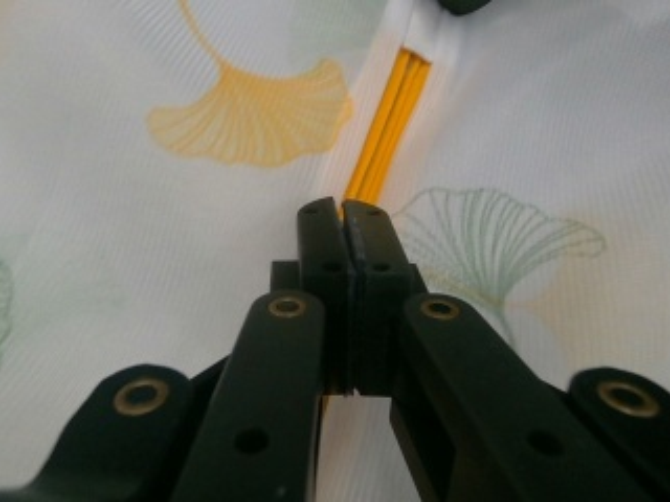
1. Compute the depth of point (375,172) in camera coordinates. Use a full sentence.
Along the camera's viewing axis, point (375,172) is 4.9 inches out.
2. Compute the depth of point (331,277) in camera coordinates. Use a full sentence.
Along the camera's viewing axis, point (331,277) is 3.0 inches out.
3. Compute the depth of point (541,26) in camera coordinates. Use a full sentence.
Along the camera's viewing axis, point (541,26) is 5.8 inches out.
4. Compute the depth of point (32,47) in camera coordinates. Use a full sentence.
Along the camera's viewing axis, point (32,47) is 4.7 inches out.
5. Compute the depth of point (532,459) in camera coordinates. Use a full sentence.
Along the camera's viewing axis, point (532,459) is 1.8 inches out.
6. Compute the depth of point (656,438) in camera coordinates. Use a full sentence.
Along the camera's viewing axis, point (656,438) is 2.1 inches out.
